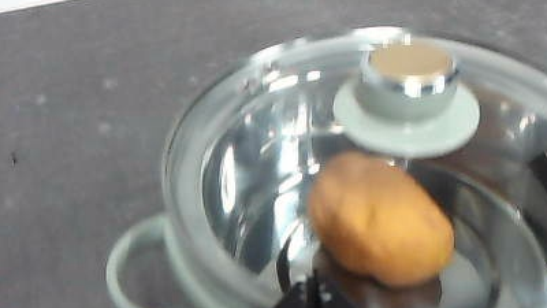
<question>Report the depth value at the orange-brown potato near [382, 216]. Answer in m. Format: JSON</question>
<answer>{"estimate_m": 0.31}</answer>
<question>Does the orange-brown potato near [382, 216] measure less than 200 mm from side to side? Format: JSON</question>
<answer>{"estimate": true}</answer>
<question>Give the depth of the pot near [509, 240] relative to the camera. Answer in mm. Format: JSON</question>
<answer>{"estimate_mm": 395}</answer>
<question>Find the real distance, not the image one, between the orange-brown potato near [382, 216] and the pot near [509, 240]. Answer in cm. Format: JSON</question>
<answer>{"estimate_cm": 13}</answer>
